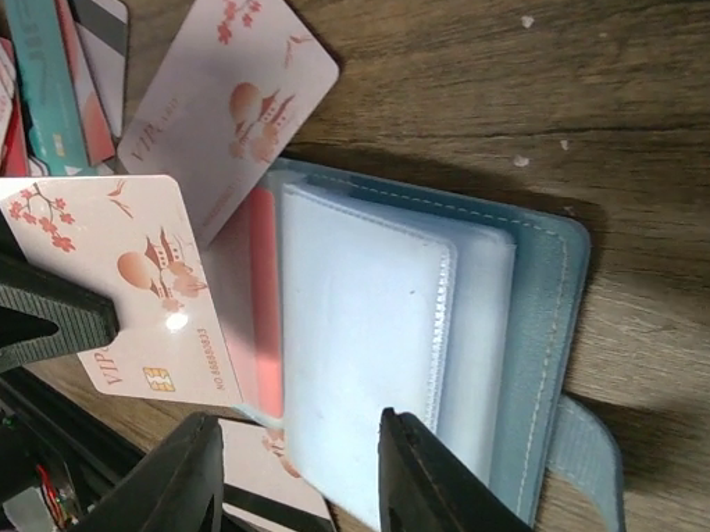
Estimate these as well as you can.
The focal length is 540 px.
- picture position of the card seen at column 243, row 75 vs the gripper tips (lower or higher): Higher.
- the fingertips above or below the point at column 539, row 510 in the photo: Above.
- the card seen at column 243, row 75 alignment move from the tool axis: 1.6 cm left, then 5.1 cm up.
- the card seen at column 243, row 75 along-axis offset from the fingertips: 8.7 cm.
